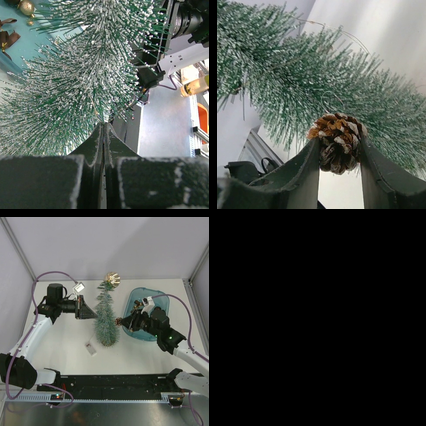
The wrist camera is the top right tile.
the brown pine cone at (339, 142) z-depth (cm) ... 13.8
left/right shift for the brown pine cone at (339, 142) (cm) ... left by 0.1
